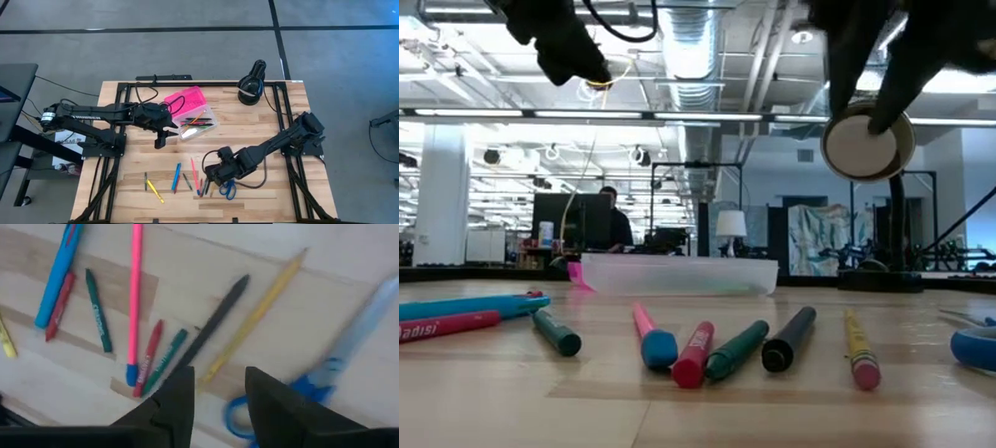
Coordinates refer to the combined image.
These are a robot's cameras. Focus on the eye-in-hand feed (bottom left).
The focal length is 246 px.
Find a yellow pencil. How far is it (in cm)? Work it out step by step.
Position in the image: (258, 316)
Endpoints: (198, 390), (307, 249)
Size in pixels = √((307 - 198)² + (390 - 249)²) = 178 px
True size ≈ 15.5 cm
Depth = focal length · true size / size in pixels = 246 · 15.5 / 178 = 21.4 cm
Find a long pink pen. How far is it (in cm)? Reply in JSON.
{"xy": [136, 286], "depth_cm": 23.5}
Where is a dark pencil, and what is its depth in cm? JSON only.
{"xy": [210, 333], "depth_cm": 22.2}
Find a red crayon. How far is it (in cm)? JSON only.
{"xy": [150, 355], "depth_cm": 24.5}
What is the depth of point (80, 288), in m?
0.258
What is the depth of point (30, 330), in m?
0.290
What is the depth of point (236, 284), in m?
0.208
